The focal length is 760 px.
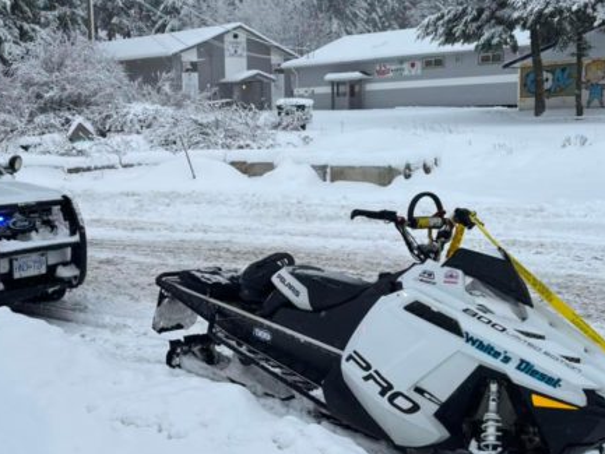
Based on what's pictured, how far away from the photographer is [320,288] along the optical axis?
4.31m

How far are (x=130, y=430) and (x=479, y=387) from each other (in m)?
1.74

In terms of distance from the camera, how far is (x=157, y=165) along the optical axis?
56.8 ft

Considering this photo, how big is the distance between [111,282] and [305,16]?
6445 centimetres

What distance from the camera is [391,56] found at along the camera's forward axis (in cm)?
4546

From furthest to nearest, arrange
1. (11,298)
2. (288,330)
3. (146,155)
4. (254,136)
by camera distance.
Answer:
1. (254,136)
2. (146,155)
3. (11,298)
4. (288,330)

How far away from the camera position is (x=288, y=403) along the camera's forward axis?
4614mm

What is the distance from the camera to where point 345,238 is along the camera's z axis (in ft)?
33.3

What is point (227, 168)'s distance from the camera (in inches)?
649

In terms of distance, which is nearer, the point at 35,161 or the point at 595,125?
the point at 35,161

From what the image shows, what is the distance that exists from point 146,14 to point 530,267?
5704 cm

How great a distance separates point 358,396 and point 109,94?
73.0 feet

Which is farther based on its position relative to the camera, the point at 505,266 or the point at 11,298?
the point at 11,298

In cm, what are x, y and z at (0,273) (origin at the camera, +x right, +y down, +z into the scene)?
(-249, 38, 603)

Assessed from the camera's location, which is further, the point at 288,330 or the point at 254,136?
the point at 254,136

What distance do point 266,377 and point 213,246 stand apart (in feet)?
16.6

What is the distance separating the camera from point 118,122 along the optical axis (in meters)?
22.7

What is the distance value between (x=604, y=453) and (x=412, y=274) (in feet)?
4.23

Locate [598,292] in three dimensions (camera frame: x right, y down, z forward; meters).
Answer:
(2.77, 0.62, 7.43)

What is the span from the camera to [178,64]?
4501 cm

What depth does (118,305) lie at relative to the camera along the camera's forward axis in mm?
7061

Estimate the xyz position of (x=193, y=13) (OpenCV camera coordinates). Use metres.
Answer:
(-8.44, -16.51, 58.04)

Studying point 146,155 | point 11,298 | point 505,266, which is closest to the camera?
point 505,266
